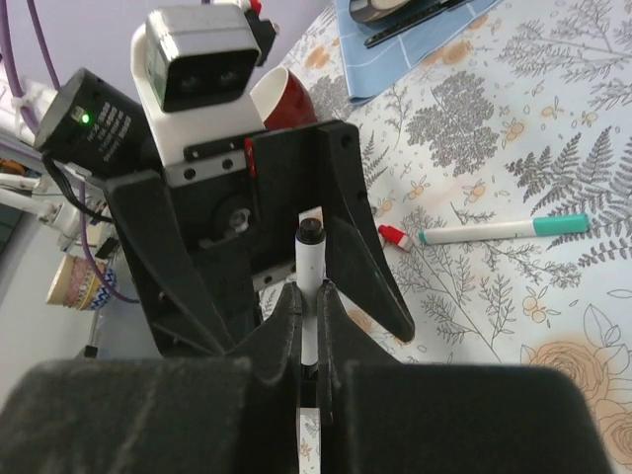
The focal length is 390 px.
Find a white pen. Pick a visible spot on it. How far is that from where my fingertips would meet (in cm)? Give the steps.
Where the fingertips would meet: pixel (312, 291), depth ≈ 14.9 cm
White pen: pixel (576, 222), depth ≈ 24.8 cm
Ahead = object depth − fingertip depth = 24.8 − 14.9 = 9.9 cm
Right of the fingertips ≈ 16.9 cm
Down from the fingertips ≈ -3.1 cm
Straight-line distance = √(ahead² + right² + down²) = √(9.9² + 16.9² + (-3.1)²) = 19.8 cm
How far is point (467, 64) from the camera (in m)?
0.39
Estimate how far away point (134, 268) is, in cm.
17.5
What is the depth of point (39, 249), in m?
2.54
